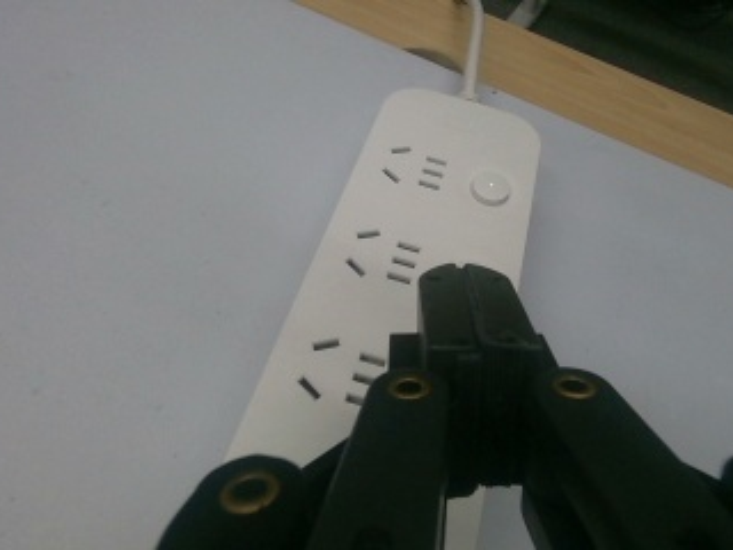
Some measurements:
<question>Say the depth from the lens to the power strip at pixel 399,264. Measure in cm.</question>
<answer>16.2 centimetres from the camera.</answer>
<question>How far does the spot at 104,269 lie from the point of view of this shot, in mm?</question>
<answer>Somewhere near 188 millimetres.</answer>
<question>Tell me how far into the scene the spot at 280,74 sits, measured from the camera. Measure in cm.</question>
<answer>Looks like 25.0 centimetres.</answer>
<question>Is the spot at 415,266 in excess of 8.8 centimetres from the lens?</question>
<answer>yes</answer>
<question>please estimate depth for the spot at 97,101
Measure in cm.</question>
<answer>Depth: 23.2 centimetres.</answer>
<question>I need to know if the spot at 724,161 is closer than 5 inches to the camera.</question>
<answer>no</answer>
